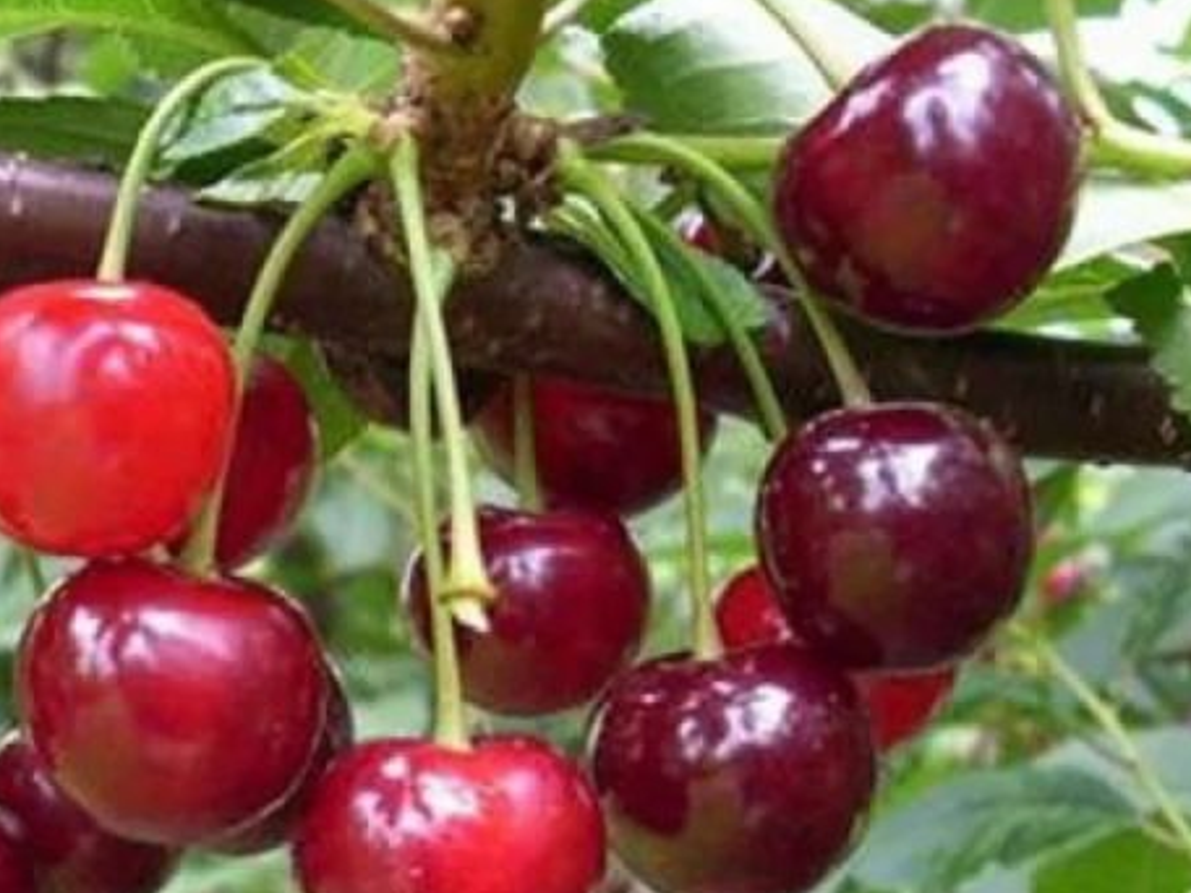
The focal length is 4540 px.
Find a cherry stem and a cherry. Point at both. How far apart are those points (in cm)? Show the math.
Cherry stem: pixel (262, 317), depth ≈ 31.5 cm
Cherry: pixel (936, 181), depth ≈ 31.1 cm
Difference in the image plane ≈ 4.7 cm
Depth difference = 31.5 − 31.1 = 0.4 cm
Total distance = √(difference in the image plane² + depth difference²) = √(4.7² + 0.4²) = 4.7 cm
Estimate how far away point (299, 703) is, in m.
0.31
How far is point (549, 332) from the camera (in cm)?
33.4
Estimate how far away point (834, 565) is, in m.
0.31
